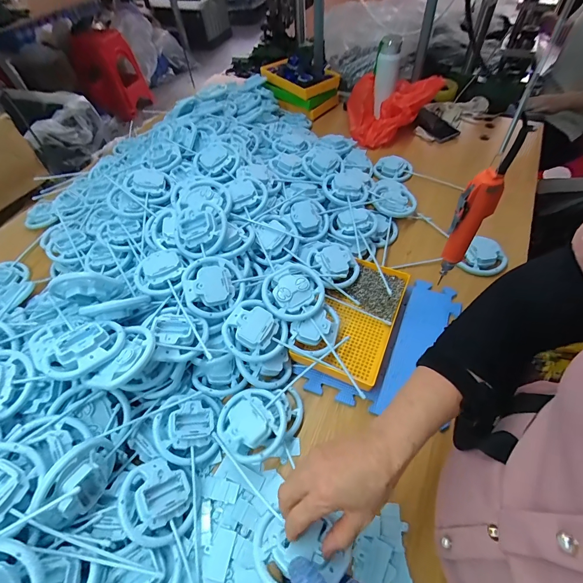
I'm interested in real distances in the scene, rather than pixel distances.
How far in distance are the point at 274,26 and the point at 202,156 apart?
1.34 meters

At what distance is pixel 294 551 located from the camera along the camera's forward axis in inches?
13.01

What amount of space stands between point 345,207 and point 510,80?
1.37 m

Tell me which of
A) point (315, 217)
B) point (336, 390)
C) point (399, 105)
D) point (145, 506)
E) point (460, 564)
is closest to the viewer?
point (460, 564)

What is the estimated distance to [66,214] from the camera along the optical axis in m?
0.87

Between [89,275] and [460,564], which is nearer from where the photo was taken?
[460,564]

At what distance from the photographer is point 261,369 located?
0.53 m

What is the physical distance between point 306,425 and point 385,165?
2.507 feet

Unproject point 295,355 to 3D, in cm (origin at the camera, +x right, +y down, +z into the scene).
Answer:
(0.7, 11.1, 56.4)

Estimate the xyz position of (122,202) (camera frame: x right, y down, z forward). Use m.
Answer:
(-0.378, -0.199, 0.735)

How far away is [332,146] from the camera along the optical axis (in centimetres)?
90.6

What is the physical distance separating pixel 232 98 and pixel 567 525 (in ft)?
4.29

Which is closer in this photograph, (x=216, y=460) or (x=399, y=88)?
(x=216, y=460)

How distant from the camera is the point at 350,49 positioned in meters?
1.37

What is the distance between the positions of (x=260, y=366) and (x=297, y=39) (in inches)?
69.34

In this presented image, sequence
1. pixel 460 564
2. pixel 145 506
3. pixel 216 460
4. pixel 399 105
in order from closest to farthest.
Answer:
1. pixel 460 564
2. pixel 145 506
3. pixel 216 460
4. pixel 399 105

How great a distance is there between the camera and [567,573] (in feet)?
0.63

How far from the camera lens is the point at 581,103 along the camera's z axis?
1.43 m

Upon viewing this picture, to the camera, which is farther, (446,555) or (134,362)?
(134,362)

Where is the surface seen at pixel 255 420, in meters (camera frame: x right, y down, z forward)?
(-0.052, 0.188, 0.480)

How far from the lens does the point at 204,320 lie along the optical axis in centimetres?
54.5

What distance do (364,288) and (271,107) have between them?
82.2 cm

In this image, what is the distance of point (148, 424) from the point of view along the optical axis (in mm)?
505
